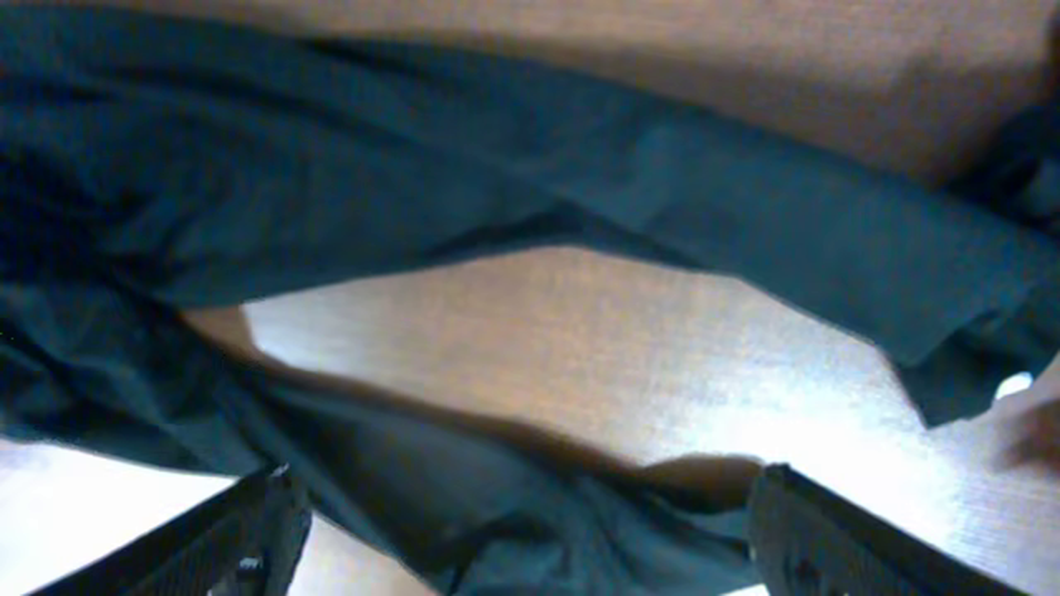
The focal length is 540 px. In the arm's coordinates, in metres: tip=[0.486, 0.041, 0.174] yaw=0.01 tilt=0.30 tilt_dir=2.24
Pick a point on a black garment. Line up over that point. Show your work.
Black garment: pixel (240, 164)
Going straight down, the gripper lands at: (594, 297)
Error right in the picture ≈ -0.192 m
Error up in the picture ≈ 0.066 m
Picture right, in the arm's axes = (cos(yaw), sin(yaw)) = (cos(0.01), sin(0.01)) = (1.000, 0.010)
Picture up, in the arm's axes = (-sin(yaw), cos(yaw)) = (-0.010, 1.000)
Move = error right × picture right + error up × picture up = -0.192 × (1.000, 0.010) + 0.066 × (-0.010, 1.000) = (-0.193, 0.064) m
Goal = tip + move = (0.486, 0.041) + (-0.193, 0.064) = (0.293, 0.105) m
Distance to move = √((-0.193)² + 0.064²) = 0.203 m
Lined up before moving (within 0.02 m)? 0.203 ≥ 0.02, so no
